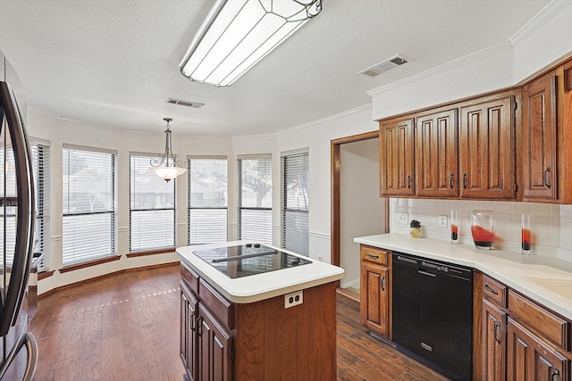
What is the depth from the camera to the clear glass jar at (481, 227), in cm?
263.3
